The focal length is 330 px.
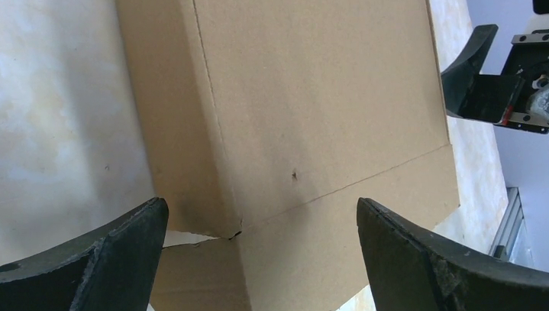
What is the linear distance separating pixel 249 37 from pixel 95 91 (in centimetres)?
7.9

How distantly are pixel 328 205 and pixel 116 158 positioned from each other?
110 millimetres

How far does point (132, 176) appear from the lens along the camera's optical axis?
0.165m

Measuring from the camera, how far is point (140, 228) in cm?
11.5

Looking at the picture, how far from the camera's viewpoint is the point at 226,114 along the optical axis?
13.4cm

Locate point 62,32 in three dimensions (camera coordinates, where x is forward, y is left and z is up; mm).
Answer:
(149, 98, 57)

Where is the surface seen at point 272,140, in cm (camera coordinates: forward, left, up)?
(15.0, 0.1, 0.6)

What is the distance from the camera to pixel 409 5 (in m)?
0.277

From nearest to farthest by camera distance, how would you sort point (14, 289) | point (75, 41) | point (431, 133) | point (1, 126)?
point (14, 289), point (1, 126), point (75, 41), point (431, 133)

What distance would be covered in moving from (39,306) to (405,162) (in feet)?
0.751

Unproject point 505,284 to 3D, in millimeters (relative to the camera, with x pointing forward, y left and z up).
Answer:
(60, -42, -23)

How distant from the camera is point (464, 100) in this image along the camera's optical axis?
36.6 cm

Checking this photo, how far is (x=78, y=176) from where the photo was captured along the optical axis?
14.7 centimetres

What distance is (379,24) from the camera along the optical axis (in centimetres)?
23.7

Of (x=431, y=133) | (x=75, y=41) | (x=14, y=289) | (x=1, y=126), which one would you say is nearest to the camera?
(x=14, y=289)

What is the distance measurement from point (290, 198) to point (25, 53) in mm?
132

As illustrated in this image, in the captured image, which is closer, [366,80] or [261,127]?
[261,127]

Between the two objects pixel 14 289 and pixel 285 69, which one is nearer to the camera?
pixel 14 289

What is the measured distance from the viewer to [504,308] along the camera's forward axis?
0.196ft

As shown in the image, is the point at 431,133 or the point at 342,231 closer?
the point at 342,231

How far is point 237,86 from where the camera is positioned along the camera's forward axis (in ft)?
0.459

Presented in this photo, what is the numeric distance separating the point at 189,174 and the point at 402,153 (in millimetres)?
161

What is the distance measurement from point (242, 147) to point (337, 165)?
66 millimetres
